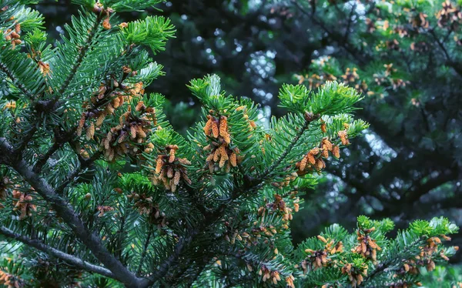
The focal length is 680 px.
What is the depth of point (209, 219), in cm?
75.5
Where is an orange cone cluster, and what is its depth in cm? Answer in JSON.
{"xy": [129, 132], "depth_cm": 66.9}
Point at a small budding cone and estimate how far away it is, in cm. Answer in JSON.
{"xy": [224, 129], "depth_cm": 64.6}
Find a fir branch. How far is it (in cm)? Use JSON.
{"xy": [79, 58], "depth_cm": 64.1}
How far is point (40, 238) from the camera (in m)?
0.823
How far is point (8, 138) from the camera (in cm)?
69.5
